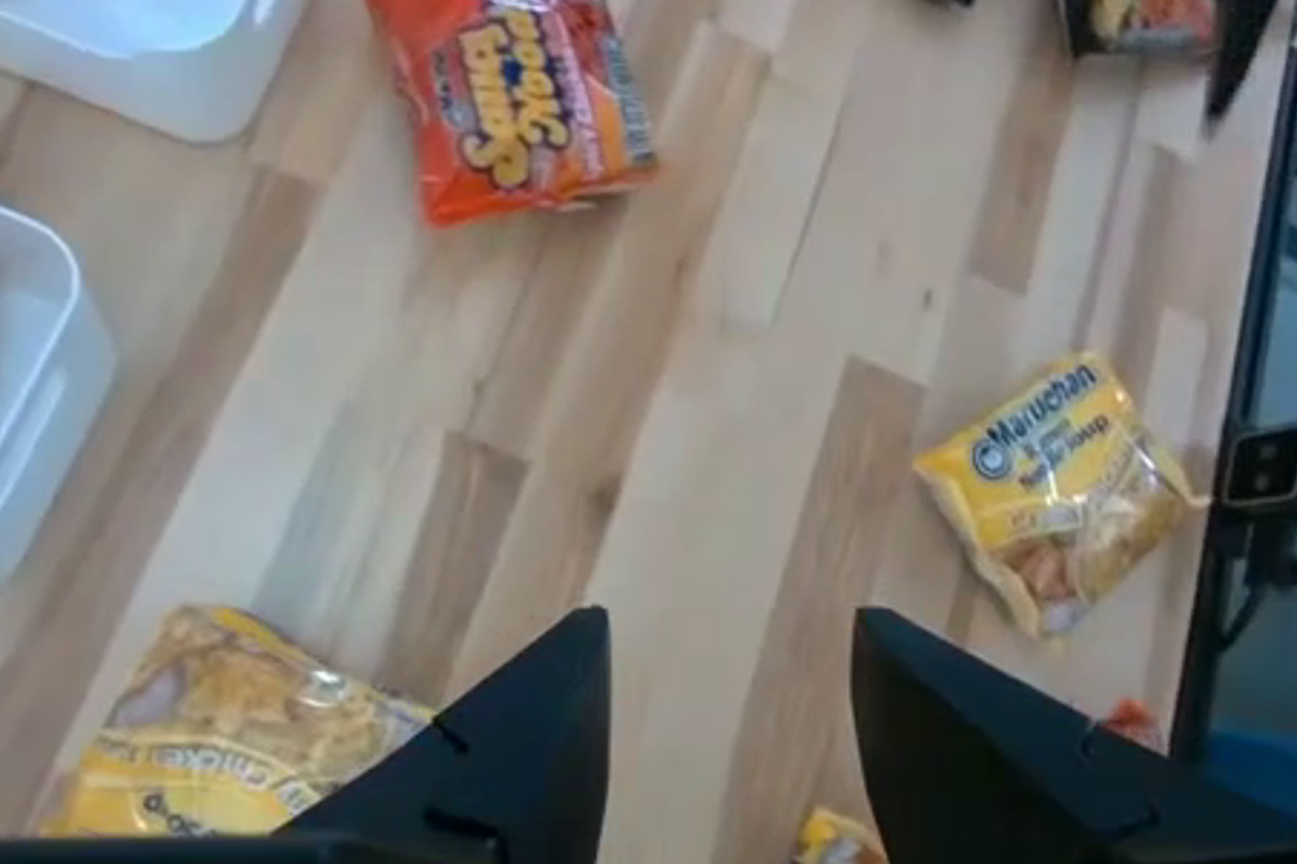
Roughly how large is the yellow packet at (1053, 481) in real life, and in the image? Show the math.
Real size ≈ 10.3 cm
Edges: (1002, 409), (1121, 578)
Apparent size = √((1121 - 1002)² + (578 - 409)²) = 207 px
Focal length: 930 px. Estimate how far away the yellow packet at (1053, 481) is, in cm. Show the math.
Depth = focal length · real size / apparent size = 930 · 10.3 / 207 = 46.3 cm
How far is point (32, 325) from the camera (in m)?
0.379
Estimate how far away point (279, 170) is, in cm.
42.4
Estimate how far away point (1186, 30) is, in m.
0.540
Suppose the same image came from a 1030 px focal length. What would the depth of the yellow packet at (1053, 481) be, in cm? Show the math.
Depth = focal length · real size / apparent size = 1030 · 10.3 / 207 = 51.3 cm
